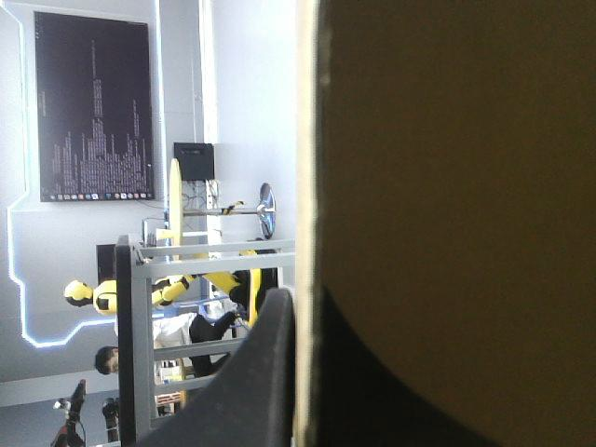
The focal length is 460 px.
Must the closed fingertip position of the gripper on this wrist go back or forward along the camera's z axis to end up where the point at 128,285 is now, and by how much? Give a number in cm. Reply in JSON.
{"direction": "forward", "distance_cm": 135.1}

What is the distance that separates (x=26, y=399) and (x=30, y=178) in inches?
83.23

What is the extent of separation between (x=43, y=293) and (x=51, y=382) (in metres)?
0.865

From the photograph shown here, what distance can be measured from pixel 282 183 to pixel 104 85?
2.617 metres

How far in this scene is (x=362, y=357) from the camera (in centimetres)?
8.3

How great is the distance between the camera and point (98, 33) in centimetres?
441.9

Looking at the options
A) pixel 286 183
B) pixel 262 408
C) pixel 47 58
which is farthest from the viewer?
pixel 47 58

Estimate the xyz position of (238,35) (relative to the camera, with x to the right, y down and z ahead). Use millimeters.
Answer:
(-436, -1296, 3637)

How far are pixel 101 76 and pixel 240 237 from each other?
220.8 centimetres

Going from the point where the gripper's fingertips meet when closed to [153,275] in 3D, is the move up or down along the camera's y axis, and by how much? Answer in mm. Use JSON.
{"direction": "down", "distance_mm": 214}

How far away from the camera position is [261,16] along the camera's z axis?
3117mm

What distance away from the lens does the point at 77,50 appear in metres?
4.385

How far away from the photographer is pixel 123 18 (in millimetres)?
4466

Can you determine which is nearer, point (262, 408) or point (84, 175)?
point (262, 408)

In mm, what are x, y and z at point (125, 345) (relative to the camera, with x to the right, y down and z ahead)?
(-533, 456, 1462)

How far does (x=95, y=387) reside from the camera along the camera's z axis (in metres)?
4.620

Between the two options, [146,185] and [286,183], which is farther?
[146,185]

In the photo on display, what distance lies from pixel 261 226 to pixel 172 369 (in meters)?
1.422

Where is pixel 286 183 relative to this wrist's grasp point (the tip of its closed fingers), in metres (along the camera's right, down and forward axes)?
(-0.049, -0.130, 2.612)

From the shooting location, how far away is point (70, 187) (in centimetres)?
445.5

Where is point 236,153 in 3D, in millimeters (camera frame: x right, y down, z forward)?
(-483, -392, 3810)

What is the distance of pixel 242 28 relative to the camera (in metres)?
3.548

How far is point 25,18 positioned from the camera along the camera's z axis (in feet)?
14.015

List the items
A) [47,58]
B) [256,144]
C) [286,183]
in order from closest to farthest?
1. [286,183]
2. [256,144]
3. [47,58]

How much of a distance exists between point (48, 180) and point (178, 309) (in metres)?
1.821

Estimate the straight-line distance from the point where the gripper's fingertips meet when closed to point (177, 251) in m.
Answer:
1.946

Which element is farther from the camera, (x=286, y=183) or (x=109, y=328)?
(x=109, y=328)
